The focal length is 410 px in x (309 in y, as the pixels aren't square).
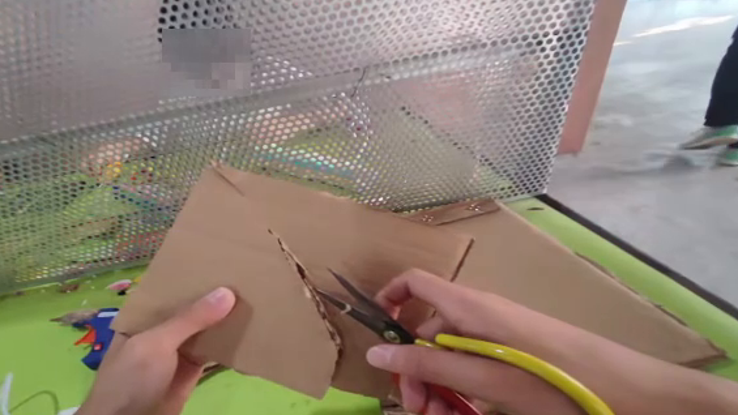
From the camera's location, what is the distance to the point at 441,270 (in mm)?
262

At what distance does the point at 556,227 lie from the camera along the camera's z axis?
584mm

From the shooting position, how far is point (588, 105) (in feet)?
8.175

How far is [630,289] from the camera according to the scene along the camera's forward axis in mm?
449

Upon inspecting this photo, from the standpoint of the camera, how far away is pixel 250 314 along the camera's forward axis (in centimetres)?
23.2

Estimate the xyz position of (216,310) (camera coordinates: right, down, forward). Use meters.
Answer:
(-0.089, 0.079, 0.222)

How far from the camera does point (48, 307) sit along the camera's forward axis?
0.542 m

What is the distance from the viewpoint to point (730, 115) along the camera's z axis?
2.234 m

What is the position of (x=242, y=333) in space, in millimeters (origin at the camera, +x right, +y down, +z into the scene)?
(-75, 100, 228)

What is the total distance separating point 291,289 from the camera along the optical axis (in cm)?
23.9

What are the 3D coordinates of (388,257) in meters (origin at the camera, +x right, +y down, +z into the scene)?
(0.011, 0.042, 0.259)

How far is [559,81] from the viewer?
1.824 ft

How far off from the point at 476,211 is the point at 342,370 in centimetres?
43.4
